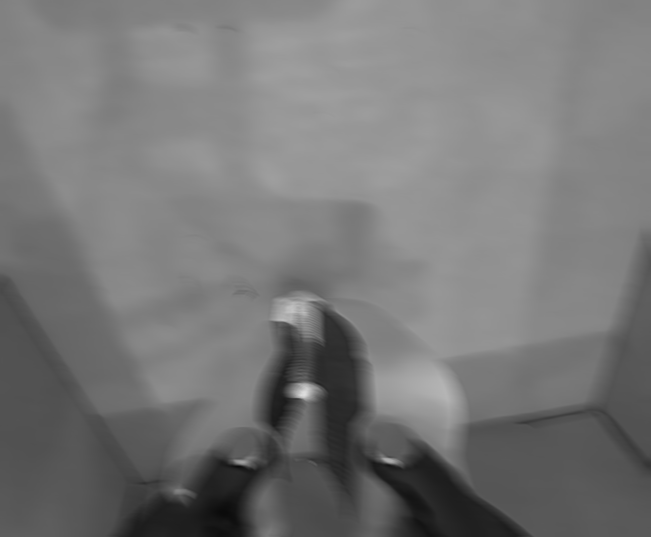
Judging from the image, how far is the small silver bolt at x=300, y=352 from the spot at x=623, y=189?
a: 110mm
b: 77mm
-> a
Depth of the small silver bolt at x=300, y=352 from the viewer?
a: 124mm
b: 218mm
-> a
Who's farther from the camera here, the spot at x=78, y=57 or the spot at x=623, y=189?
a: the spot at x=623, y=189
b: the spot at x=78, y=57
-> a
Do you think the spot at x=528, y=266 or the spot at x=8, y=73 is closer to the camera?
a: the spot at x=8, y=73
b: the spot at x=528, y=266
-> a
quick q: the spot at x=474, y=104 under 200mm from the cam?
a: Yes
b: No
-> a
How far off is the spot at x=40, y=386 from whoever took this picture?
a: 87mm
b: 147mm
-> b
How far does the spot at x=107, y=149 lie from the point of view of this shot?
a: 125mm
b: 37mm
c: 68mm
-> a
